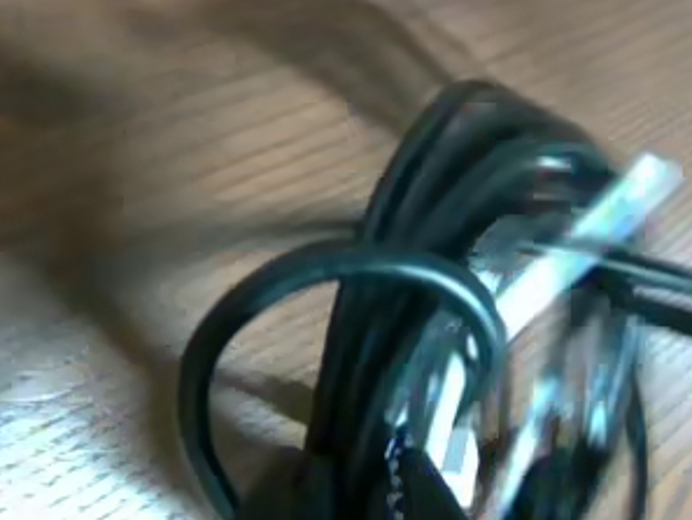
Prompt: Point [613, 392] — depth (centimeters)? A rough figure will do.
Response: 24 cm

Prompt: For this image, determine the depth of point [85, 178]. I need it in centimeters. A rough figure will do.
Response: 14 cm

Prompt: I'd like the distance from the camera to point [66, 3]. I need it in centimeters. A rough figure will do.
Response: 13 cm

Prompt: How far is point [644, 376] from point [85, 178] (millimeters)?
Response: 200 mm

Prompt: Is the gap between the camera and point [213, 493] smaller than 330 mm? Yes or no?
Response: yes

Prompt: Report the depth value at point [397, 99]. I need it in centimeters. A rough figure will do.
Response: 18 cm

